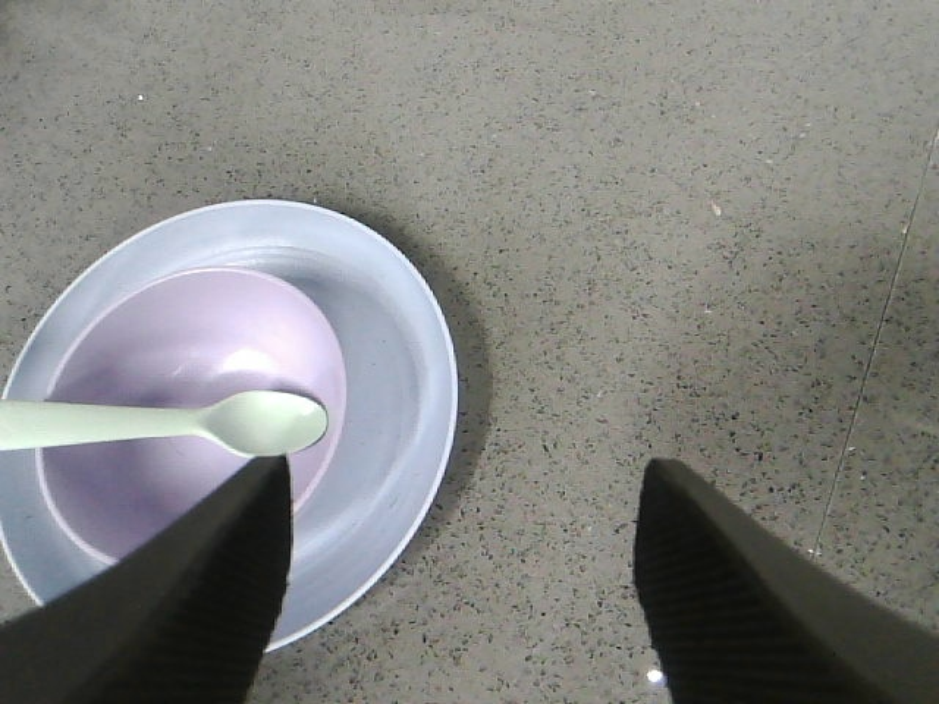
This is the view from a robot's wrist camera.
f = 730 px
Q1. Is the bowl near 203,336 out of reach for the gripper fingertips if they can only go 20 centimetres in a straight line? True or false?
A1. true

Q2. In the camera's frame, what displacement brings the bowl near 203,336 to where the mint-green spoon near 256,424 is? Give left/right, up/down and forward/back.
A2. right 3.2 centimetres, down 4.1 centimetres, back 2.0 centimetres

